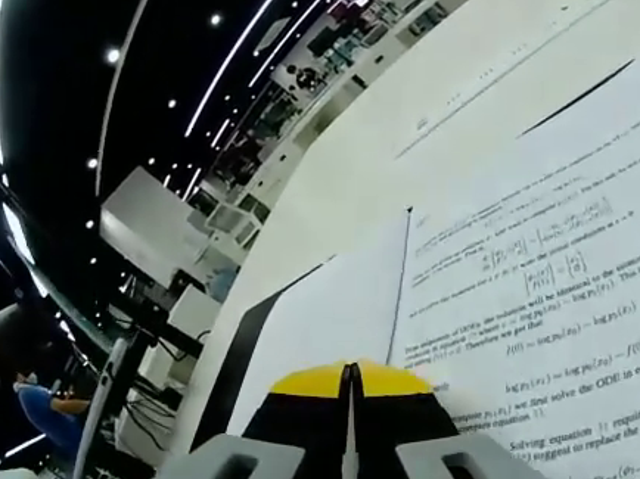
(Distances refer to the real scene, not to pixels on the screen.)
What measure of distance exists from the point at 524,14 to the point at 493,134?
0.792 ft

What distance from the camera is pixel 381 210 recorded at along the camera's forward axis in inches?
9.70

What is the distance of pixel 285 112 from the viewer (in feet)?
16.489

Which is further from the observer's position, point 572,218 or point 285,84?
point 285,84

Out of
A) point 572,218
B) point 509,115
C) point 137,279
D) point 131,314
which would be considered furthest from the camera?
point 137,279

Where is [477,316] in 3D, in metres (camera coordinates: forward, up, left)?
(0.100, -0.028, -0.056)

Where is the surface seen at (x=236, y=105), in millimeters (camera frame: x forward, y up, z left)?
(5081, 2378, 1528)

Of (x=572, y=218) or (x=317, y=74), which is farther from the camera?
(x=317, y=74)

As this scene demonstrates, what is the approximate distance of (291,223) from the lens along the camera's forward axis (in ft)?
1.628

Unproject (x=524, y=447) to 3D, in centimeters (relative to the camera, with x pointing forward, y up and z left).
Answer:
(5.5, -5.6, -5.2)

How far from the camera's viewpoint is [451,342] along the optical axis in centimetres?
10.3

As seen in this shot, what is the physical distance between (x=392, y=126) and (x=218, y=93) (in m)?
5.550

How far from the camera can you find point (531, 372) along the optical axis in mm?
69

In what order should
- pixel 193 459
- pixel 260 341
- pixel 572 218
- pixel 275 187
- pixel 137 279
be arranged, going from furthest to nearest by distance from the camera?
1. pixel 137 279
2. pixel 275 187
3. pixel 260 341
4. pixel 572 218
5. pixel 193 459

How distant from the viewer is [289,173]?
2583 millimetres

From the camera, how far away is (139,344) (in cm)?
42.1

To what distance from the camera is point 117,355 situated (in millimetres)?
353

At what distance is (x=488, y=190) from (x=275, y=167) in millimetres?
2609

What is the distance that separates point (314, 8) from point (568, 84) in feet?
20.447

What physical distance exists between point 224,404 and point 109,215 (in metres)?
4.615

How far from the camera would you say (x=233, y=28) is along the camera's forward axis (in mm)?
3993

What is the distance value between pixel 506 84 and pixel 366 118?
0.360 m

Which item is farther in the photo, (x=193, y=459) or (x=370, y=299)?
(x=370, y=299)
